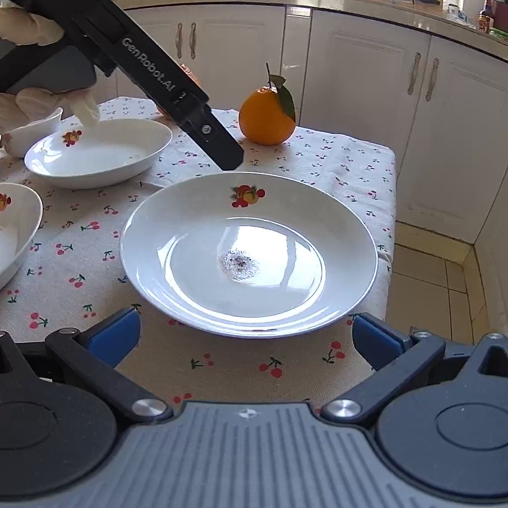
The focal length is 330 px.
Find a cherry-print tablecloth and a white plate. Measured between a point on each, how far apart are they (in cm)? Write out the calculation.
Cherry-print tablecloth: pixel (72, 238), depth: about 25.7 cm
White plate: pixel (179, 242), depth: about 25.8 cm
Offset in the image plane: about 9.7 cm
Depth offset = 25.8 - 25.7 = 0.1 cm
Straight-line distance = sqrt(offset in the image plane^2 + depth offset^2) = sqrt(9.7^2 + 0.1^2) = 9.7 cm
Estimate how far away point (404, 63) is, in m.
0.832
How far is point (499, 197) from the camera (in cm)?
87.6
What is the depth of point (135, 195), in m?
0.318
